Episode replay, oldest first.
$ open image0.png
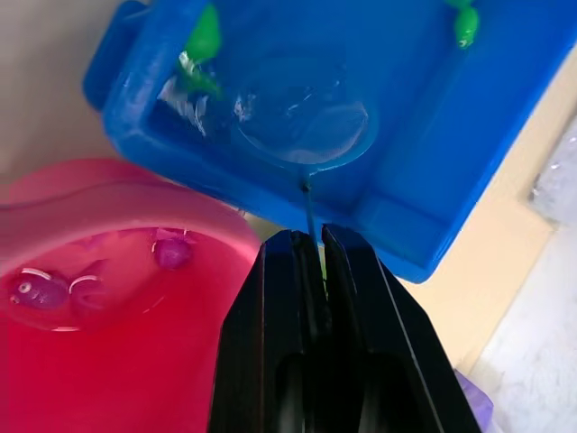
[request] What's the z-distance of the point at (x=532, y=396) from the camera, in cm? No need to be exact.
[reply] 56 centimeters.
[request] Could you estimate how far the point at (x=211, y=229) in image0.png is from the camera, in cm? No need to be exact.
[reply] 11 centimeters.
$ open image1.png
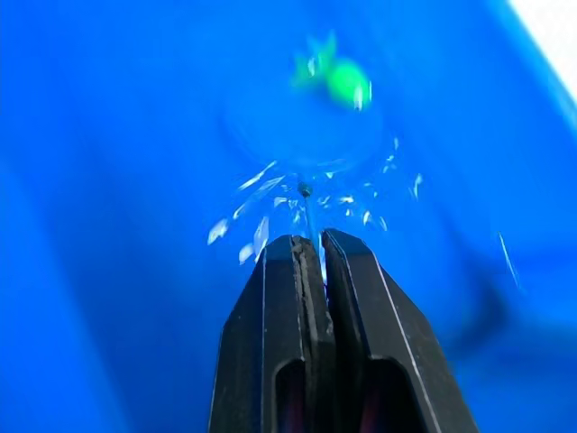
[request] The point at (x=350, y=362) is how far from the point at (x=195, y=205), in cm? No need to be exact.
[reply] 10 centimeters.
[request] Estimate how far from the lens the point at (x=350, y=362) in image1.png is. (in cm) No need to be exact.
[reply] 6 centimeters.
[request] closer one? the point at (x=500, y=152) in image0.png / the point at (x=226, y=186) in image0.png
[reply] The point at (x=226, y=186) in image0.png.
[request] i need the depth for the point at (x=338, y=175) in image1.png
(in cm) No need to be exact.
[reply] 15 centimeters.
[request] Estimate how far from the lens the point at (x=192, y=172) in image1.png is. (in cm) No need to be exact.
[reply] 14 centimeters.
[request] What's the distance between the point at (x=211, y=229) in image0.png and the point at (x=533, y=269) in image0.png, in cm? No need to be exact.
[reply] 59 centimeters.
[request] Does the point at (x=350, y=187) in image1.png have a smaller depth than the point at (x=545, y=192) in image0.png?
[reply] Yes.
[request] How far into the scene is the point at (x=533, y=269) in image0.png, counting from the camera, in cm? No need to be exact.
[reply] 53 centimeters.
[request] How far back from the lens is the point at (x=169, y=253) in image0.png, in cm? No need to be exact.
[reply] 18 centimeters.
